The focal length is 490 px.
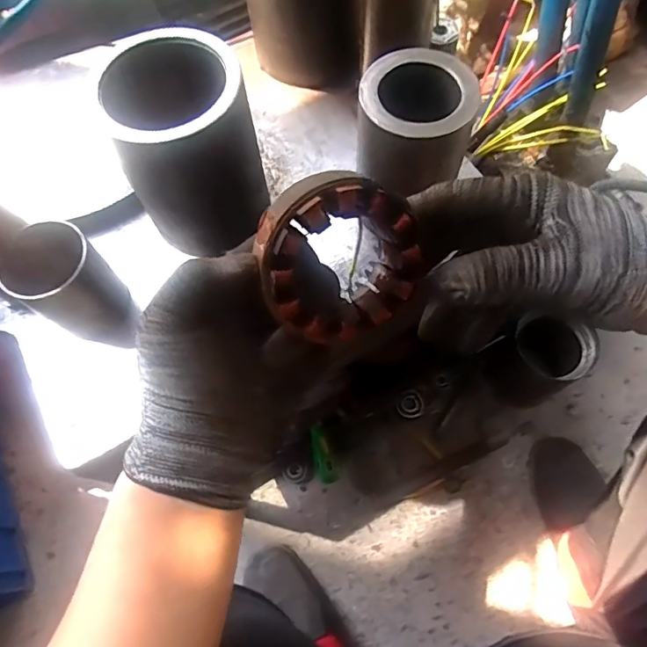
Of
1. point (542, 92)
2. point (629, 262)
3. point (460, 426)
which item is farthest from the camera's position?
point (460, 426)

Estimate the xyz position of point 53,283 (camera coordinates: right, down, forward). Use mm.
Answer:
(-214, -32, 392)

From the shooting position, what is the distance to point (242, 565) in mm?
758

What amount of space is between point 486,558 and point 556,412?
0.27 metres

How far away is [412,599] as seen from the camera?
2.458 feet

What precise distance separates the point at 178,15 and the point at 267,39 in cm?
21.0

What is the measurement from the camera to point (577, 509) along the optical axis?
75.6 cm

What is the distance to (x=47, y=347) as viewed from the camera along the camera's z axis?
1.488 ft

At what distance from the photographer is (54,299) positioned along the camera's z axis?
0.40 metres

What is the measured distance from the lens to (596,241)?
23.7cm

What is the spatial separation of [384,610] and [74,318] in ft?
2.05

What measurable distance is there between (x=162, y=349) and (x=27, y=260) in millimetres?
235

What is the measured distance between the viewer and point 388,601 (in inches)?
29.46

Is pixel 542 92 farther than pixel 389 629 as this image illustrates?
No

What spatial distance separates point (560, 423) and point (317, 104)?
65.0 cm

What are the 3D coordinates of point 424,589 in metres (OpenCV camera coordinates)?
(0.154, 0.407, 0.756)

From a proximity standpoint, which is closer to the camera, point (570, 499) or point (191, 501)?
point (191, 501)

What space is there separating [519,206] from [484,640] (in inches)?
27.85

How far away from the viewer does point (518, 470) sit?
2.657ft

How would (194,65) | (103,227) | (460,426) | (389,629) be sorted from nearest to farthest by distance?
(194,65) < (103,227) < (389,629) < (460,426)

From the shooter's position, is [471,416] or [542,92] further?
[471,416]

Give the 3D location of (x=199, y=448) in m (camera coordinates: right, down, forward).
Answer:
(-0.061, 0.062, 0.243)

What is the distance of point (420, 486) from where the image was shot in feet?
2.61
